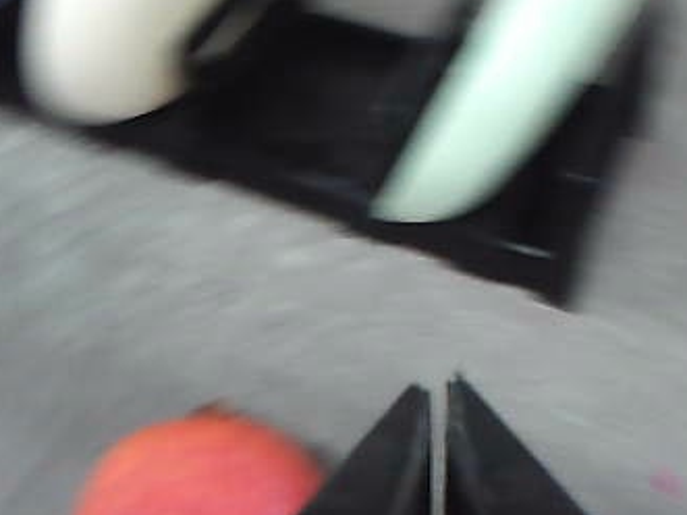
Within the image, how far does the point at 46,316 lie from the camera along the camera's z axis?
0.39m

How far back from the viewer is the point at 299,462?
0.957ft

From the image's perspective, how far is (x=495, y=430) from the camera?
111 millimetres

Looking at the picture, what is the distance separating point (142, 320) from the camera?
0.39m

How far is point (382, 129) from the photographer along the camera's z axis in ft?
1.16

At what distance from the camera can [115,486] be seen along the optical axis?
10.72 inches

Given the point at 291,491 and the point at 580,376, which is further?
the point at 580,376

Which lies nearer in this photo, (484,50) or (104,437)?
(484,50)

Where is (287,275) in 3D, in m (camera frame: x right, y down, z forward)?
(-0.023, 0.007, 0.396)

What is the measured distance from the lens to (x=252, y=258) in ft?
1.32

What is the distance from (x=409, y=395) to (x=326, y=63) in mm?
359

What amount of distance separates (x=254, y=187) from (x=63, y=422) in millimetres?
124

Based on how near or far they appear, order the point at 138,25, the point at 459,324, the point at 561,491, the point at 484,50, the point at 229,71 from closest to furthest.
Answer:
the point at 561,491
the point at 484,50
the point at 138,25
the point at 459,324
the point at 229,71

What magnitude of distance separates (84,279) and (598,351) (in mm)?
212

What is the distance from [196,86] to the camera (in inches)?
15.49

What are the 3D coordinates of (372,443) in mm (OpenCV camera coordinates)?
(3, 21, 108)

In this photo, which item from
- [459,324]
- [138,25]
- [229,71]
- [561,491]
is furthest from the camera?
[229,71]

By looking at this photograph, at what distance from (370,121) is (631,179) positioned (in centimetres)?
12.4

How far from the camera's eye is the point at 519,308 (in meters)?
0.38

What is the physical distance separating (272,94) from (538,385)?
19.5 centimetres

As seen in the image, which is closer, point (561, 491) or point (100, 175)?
point (561, 491)

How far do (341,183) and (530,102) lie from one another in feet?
0.45

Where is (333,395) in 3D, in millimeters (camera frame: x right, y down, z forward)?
(-4, 52, 360)
